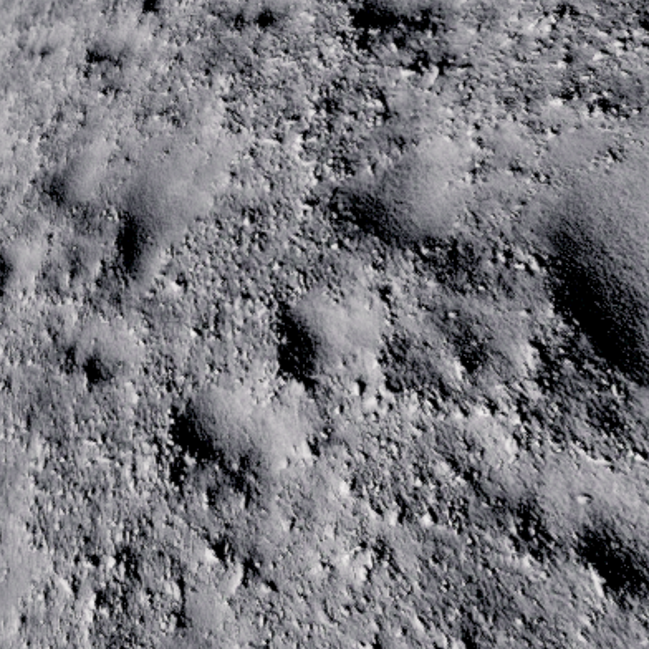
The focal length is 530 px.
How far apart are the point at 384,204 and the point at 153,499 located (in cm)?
284

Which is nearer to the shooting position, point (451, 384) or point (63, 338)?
point (451, 384)

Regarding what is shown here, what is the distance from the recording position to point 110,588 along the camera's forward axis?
12.0 ft

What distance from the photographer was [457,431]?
3.20 metres

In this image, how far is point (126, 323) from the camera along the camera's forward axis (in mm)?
4753

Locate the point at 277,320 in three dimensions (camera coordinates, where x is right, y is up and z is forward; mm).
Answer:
(-378, 22, 4088)

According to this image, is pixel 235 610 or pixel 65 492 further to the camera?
pixel 65 492

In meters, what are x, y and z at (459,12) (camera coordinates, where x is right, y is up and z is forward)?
(1.11, 2.61, 4.67)

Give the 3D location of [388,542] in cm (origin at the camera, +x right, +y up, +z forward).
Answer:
(37, -129, 308)

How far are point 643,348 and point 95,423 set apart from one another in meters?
4.03

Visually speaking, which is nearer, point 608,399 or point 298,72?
point 608,399

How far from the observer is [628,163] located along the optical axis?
3.50m

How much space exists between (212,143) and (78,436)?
309 cm

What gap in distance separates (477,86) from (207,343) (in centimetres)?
291

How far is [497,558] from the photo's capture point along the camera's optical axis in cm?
284

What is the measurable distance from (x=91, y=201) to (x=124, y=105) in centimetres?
137

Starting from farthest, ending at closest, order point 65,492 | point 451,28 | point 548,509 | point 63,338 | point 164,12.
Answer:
point 164,12 > point 63,338 > point 451,28 > point 65,492 > point 548,509

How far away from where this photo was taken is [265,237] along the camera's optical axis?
4.50 metres

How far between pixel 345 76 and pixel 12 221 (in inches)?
170

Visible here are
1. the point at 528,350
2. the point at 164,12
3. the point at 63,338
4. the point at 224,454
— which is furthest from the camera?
the point at 164,12

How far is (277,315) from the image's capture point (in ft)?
13.5

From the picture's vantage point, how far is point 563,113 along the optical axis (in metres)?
3.85

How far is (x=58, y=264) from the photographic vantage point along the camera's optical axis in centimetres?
555
